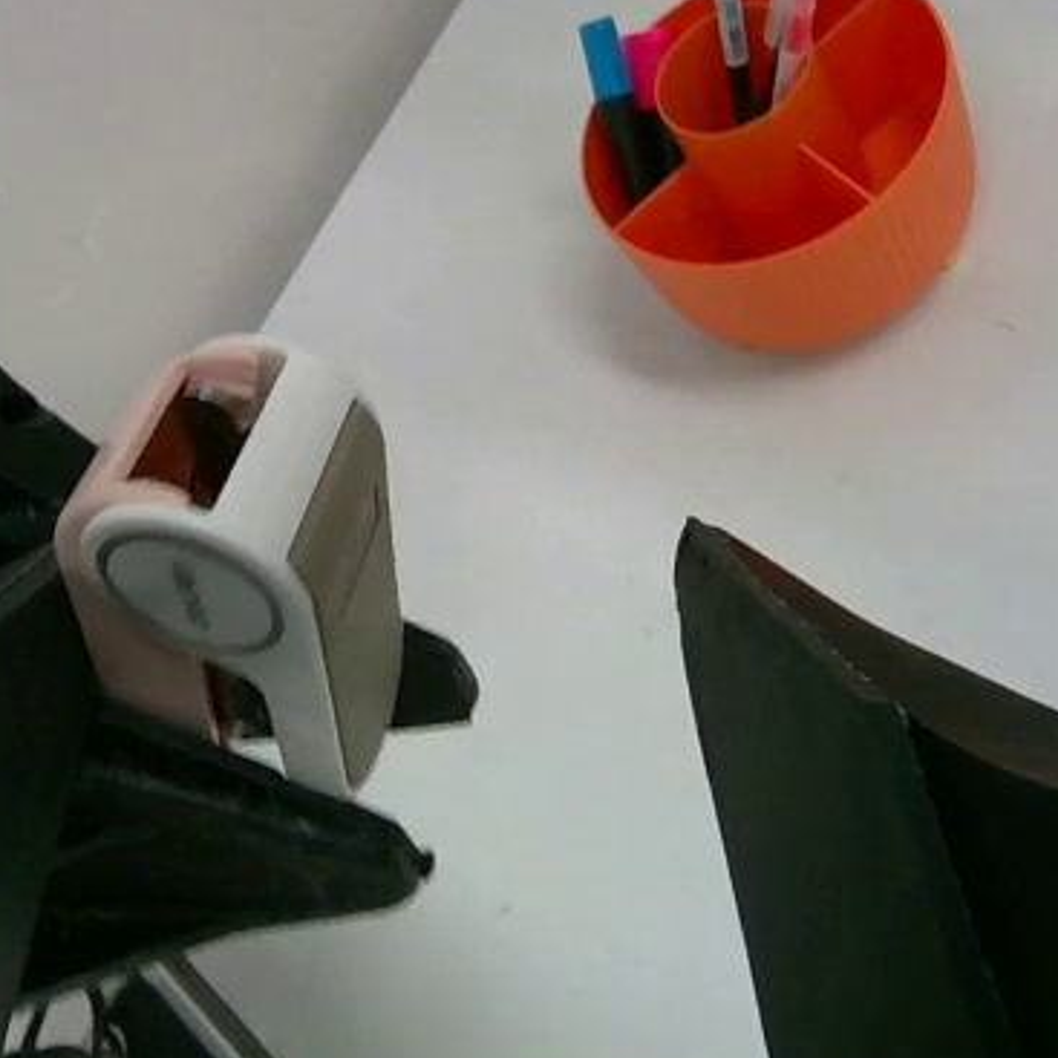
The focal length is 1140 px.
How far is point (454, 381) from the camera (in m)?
0.602
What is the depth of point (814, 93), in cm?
42.3
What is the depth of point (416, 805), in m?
0.513
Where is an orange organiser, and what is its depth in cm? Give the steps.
Position in the image: (768, 214)
Endpoints: (594, 208), (967, 120)
Span in pixels = √((967 - 594)² + (208 - 120)²) = 383 px
True span ≈ 14.6 cm
Depth = focal length · true span / span in pixels = 1140 · 14.6 / 383 = 43.5 cm
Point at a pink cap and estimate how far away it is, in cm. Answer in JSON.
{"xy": [647, 47], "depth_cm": 47.8}
